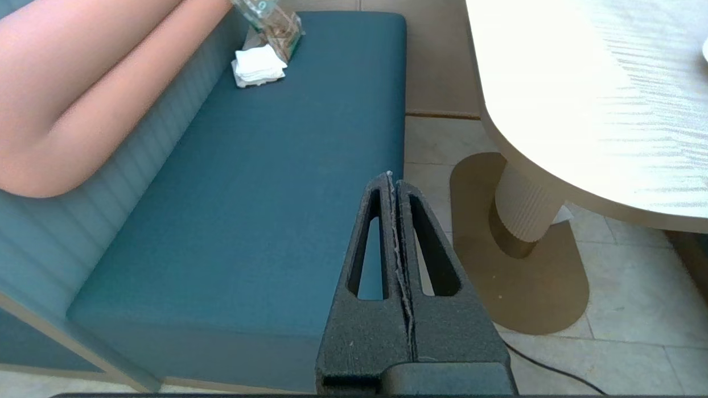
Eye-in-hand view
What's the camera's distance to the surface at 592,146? The surface at 592,146 sits about 38.1 centimetres away.
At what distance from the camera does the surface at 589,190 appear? The camera is 33.9 centimetres from the surface at 589,190.
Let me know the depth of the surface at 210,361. Approximately 71.7 centimetres.
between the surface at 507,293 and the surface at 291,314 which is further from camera The surface at 507,293 is farther.
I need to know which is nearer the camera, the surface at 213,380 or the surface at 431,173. The surface at 213,380, by the look of it.
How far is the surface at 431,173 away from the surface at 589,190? Around 112.8 centimetres.
